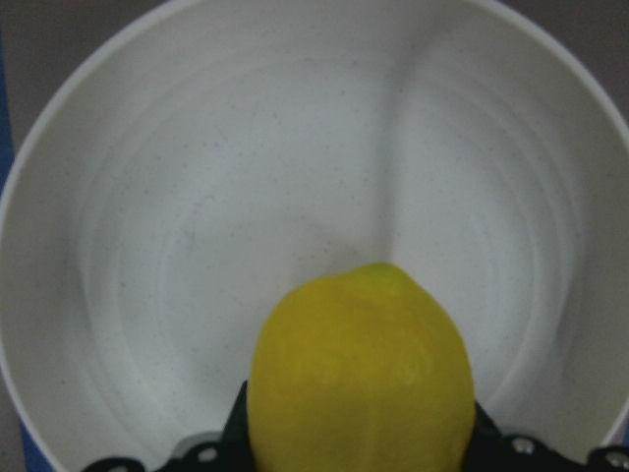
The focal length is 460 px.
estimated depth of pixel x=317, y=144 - 14.4 cm
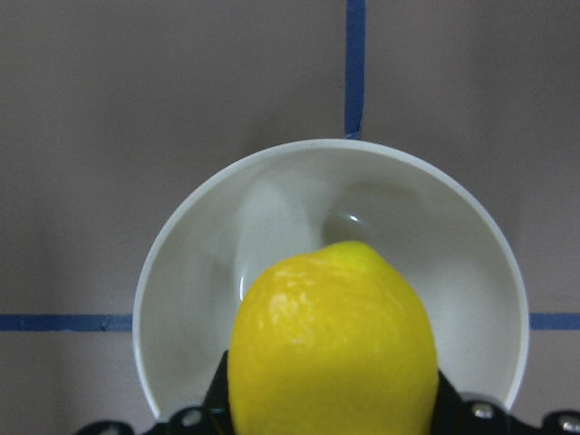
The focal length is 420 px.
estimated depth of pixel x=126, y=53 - 22.1 cm
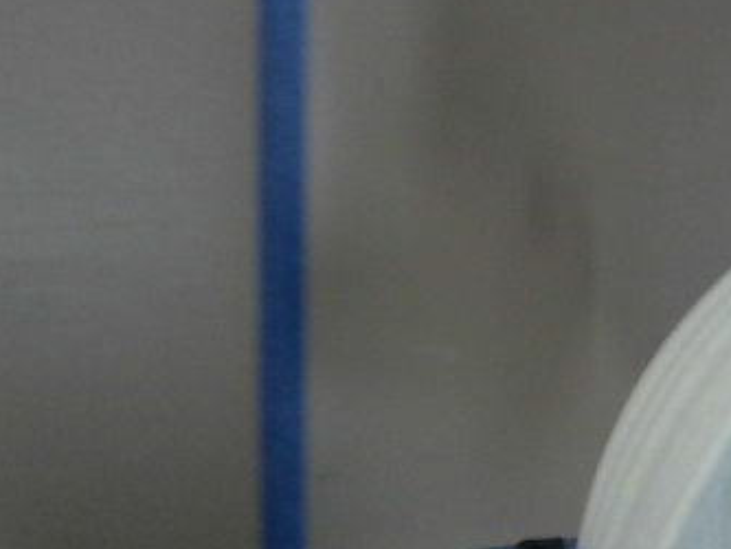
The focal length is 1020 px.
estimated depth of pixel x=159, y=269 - 22.4 cm
